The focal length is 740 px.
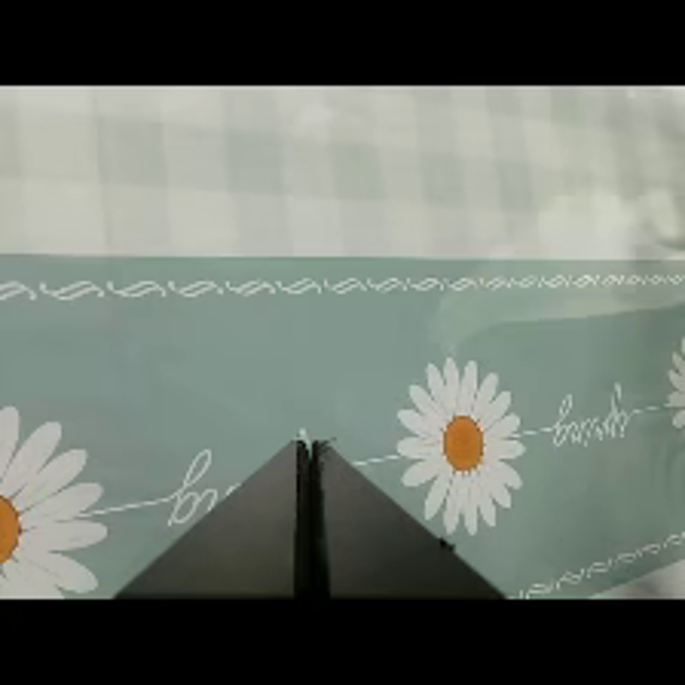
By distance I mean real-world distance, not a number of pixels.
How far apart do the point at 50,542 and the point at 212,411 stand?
10.9 cm

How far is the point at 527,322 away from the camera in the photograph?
1.861 feet

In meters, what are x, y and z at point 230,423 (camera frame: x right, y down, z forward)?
(-0.050, 0.039, 0.420)

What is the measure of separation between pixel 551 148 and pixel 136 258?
379 millimetres

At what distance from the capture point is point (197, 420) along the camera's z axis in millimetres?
409

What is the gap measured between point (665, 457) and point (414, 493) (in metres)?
0.29

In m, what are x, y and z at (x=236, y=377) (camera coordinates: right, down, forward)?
(-0.047, 0.013, 0.426)

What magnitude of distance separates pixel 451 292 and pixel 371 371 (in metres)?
0.10

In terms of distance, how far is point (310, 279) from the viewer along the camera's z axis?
0.46m

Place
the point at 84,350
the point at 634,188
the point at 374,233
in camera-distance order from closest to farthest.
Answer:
the point at 84,350 < the point at 374,233 < the point at 634,188

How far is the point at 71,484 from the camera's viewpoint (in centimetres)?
36.9

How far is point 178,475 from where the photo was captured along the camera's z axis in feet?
1.31

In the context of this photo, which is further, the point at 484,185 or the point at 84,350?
the point at 484,185

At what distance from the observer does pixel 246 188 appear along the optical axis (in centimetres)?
44.5

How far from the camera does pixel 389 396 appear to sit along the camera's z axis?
485mm

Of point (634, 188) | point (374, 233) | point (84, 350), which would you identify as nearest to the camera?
point (84, 350)

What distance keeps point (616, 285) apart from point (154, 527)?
0.45m

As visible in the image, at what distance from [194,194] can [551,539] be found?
1.187 feet

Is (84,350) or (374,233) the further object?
(374,233)

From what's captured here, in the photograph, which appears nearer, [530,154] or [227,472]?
[227,472]

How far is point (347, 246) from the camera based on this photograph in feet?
1.58

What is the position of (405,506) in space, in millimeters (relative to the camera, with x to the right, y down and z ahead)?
(56, 99, 480)

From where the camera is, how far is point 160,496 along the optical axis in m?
0.39
